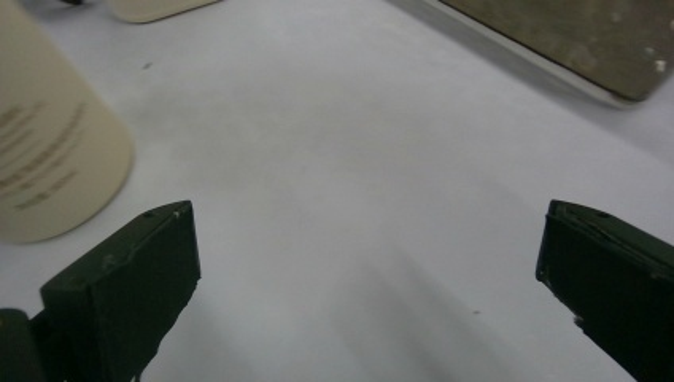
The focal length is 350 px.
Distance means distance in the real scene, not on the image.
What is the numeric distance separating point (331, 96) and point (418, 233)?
9.2 centimetres

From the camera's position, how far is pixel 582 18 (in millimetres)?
166

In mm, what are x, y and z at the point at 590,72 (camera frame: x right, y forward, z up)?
(132, 178, 61)

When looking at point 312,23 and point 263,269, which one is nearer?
point 263,269

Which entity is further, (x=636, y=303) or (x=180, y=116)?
(x=180, y=116)

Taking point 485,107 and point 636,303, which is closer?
point 636,303

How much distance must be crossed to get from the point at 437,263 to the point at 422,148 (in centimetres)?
5.9

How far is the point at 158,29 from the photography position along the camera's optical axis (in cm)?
23.8

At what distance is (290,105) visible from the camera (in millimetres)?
193

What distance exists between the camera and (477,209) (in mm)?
154

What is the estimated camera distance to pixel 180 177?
6.82 inches

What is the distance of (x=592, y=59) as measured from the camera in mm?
174

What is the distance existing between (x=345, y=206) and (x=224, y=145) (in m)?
0.073

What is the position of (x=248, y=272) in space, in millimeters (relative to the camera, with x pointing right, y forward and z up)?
(-37, 146, -35)

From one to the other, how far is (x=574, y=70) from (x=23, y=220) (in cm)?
27.2

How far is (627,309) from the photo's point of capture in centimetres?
6.5

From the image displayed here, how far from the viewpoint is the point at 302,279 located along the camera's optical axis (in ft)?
0.470

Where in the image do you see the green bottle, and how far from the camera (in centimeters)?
[48, 158], 13.4 centimeters
